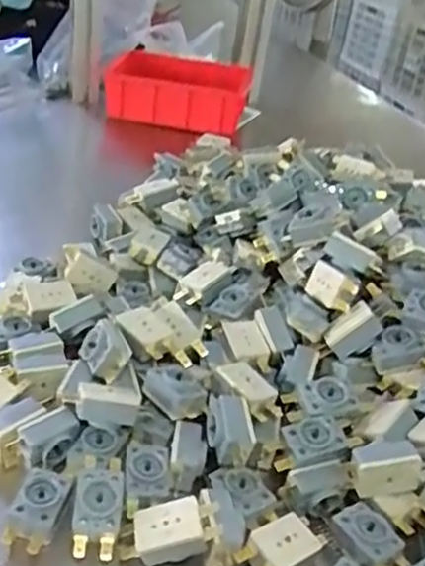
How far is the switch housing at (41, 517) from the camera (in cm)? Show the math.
Endpoints: (41, 469), (7, 557)
Physical size ≈ 5.4 cm
Size in pixels = √((41 - 7)² + (557 - 469)²) = 94 px
Focal length ≈ 660 px
Distance = focal length × physical size / size in pixels = 660 × 5.4 / 94 = 37.9 cm
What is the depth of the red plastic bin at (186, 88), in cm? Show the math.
Endpoints: (102, 79), (247, 100)
Physical size ≈ 21.0 cm
Size in pixels = √((247 - 102)² + (100 - 79)²) = 147 px
Distance = focal length × physical size / size in pixels = 660 × 21.0 / 147 = 94.3 cm
